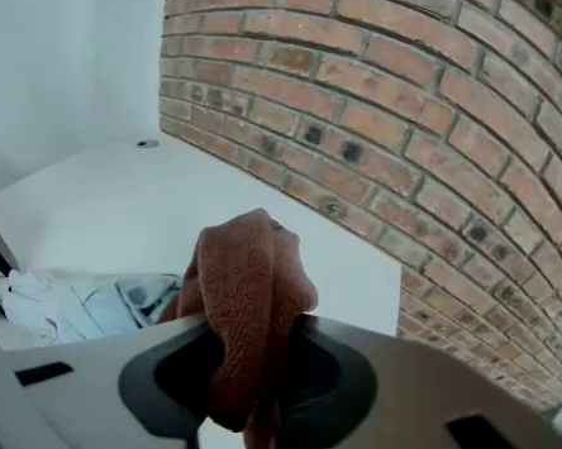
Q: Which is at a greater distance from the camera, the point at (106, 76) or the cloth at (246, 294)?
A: point at (106, 76)
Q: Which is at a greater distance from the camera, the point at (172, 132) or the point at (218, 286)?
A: point at (172, 132)
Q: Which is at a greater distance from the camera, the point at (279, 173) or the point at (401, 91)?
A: point at (279, 173)
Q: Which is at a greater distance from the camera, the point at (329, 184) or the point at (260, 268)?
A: point at (329, 184)
